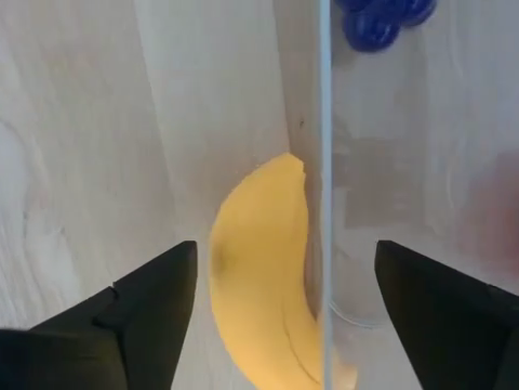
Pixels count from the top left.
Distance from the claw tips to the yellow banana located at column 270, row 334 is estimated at 2.8 centimeters.
